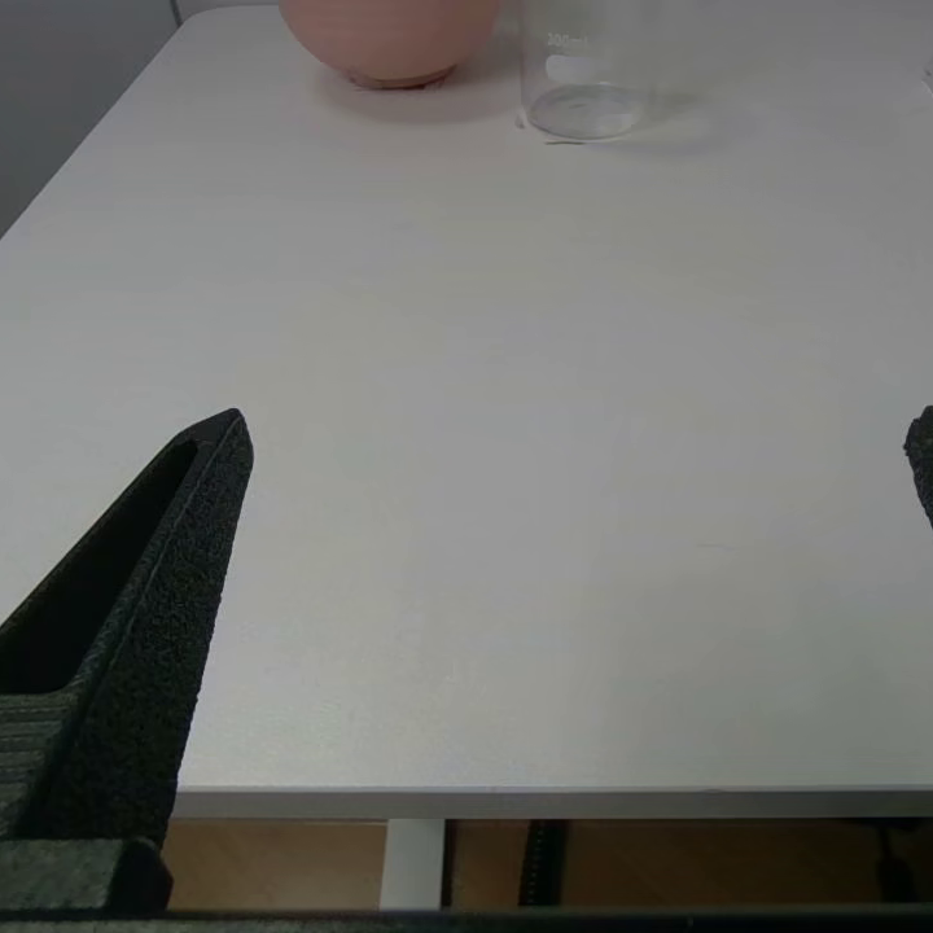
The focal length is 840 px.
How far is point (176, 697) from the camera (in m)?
0.091
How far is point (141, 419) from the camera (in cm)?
31.3
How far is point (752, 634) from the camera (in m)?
0.240
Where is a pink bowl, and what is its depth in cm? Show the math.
Position in the image: (391, 40)
Edge pixels: (302, 44), (482, 44)
Apparent size = 482 - 302 = 180 px
Real size ≈ 10.4 cm
Depth = focal length × real size / apparent size = 840 × 10.4 / 180 = 48.5 cm
